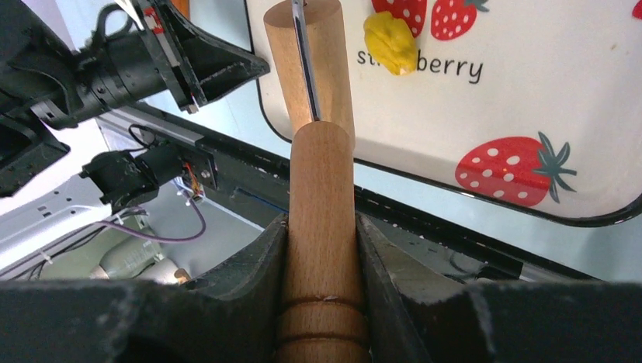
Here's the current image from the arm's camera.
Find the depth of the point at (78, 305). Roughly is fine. 33 millimeters
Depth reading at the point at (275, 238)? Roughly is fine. 111 millimeters
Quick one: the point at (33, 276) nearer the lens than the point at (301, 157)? no
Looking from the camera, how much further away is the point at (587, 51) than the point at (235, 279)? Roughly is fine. 131 millimeters
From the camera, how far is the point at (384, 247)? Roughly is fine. 103 millimeters
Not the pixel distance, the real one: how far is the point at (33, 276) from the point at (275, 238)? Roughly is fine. 889 millimeters
